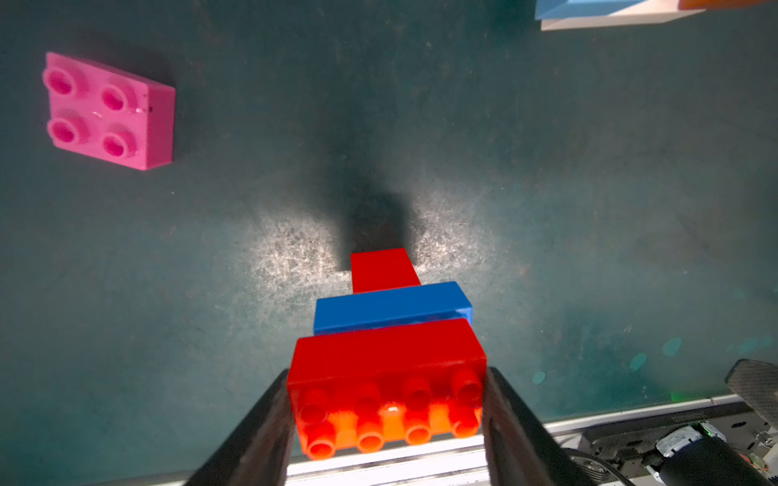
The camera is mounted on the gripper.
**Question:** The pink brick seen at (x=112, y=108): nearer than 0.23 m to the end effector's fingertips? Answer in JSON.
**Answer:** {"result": true}

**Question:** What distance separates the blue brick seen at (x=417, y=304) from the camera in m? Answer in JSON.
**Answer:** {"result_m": 0.102}

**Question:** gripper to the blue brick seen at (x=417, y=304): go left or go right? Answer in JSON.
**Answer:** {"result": "right"}

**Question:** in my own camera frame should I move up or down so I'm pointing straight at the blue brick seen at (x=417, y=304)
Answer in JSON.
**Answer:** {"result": "up"}

